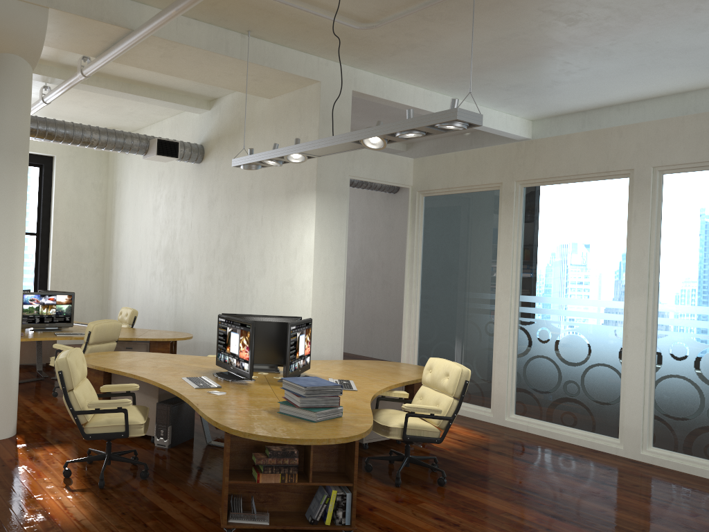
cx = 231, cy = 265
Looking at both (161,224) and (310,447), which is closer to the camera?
(310,447)

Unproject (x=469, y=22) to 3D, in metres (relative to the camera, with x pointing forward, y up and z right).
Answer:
(6.46, 2.56, 2.49)

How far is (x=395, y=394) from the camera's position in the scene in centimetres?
566

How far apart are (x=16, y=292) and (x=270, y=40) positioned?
4.05 metres

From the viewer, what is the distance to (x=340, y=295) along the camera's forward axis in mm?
7952

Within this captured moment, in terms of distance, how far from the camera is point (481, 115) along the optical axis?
457cm

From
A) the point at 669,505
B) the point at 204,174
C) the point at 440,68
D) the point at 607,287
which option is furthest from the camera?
the point at 204,174

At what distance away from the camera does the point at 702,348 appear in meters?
5.81

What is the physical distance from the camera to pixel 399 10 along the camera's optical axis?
6.23 metres

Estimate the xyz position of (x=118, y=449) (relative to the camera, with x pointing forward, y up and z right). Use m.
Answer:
(5.76, -1.72, -1.06)

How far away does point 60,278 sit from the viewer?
42.4 feet

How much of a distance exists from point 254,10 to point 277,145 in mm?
1415

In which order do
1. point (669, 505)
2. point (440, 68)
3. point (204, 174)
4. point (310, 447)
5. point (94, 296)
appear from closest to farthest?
point (310, 447) < point (669, 505) < point (440, 68) < point (204, 174) < point (94, 296)

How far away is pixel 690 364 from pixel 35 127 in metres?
8.11

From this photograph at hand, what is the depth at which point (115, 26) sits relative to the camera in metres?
6.21

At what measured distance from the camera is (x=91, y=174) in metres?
13.2

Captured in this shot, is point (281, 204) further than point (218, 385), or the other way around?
point (281, 204)

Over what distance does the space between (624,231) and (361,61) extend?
11.8 feet

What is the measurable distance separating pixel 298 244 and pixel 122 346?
9.53ft

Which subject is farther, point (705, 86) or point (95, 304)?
point (95, 304)

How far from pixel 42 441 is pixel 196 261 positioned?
4.70m

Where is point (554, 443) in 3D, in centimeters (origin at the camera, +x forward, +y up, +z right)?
(667, -193, 351)

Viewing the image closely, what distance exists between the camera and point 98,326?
7.66m
